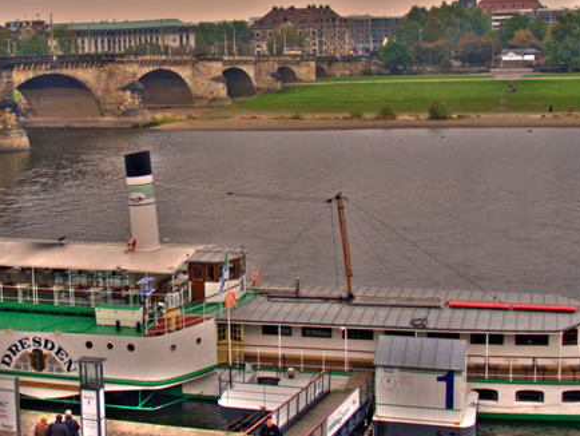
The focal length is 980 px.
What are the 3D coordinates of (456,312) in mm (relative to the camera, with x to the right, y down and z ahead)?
(4827, 2747, 30448)

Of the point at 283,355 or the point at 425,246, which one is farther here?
the point at 425,246

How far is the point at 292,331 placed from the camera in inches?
1203

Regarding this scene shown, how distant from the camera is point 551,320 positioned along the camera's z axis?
29637 millimetres

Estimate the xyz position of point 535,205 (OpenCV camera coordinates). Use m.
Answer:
(15.24, -0.90, 65.09)

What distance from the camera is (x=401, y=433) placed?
2689cm

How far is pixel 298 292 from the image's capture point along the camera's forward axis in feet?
111

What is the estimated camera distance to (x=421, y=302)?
3206cm

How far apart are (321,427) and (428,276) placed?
22554mm

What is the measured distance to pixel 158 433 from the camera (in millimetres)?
24062

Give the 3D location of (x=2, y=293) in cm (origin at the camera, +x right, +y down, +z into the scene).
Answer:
(-943, 252, 3160)

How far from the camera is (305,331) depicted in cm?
3045

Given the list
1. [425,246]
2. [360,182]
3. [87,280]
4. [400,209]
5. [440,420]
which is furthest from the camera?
[360,182]

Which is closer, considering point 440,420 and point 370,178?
point 440,420

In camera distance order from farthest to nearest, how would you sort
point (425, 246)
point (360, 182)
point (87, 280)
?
point (360, 182)
point (425, 246)
point (87, 280)

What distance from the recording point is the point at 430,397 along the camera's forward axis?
2625 cm

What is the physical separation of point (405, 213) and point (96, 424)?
43473mm

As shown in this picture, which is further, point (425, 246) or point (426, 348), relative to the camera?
point (425, 246)

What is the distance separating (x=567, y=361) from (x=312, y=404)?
7.66 m

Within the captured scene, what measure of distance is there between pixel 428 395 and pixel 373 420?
159 centimetres

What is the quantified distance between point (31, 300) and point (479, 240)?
96.5 ft

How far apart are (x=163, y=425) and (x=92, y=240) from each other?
27838mm

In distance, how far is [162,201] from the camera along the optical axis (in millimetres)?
66422
